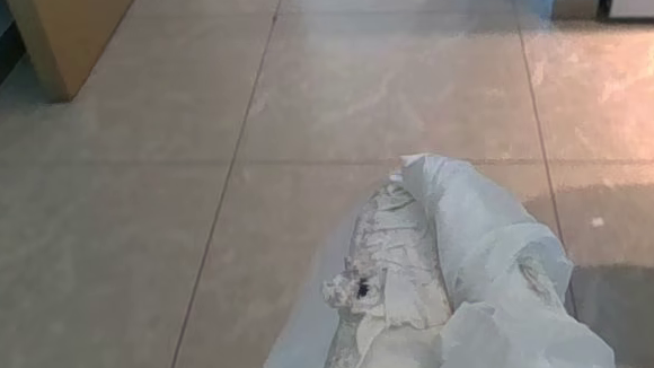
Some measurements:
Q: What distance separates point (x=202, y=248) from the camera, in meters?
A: 1.26 meters
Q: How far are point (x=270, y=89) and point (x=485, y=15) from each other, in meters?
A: 0.59 meters
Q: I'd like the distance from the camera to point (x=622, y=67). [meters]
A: 1.61 meters
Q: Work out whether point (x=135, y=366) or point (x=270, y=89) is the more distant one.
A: point (x=270, y=89)
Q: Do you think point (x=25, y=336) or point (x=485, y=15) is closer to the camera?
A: point (x=25, y=336)
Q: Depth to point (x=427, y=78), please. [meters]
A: 1.63 meters
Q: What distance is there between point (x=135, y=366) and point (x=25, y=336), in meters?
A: 0.20 meters
